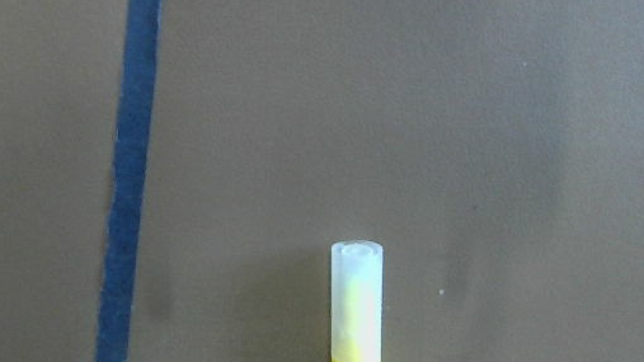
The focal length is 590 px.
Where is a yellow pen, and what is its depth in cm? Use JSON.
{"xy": [357, 261], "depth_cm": 17.8}
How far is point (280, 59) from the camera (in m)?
0.176
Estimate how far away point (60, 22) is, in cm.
17.0
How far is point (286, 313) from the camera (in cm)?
18.9
